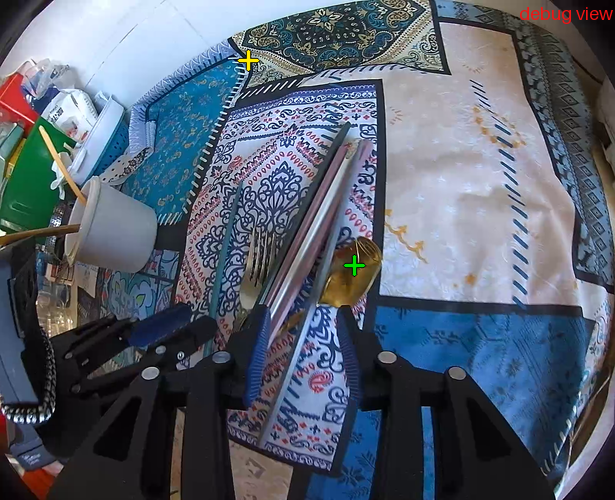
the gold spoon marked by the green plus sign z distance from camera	134 mm
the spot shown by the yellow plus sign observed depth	233 mm
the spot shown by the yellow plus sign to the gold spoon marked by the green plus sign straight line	302 mm
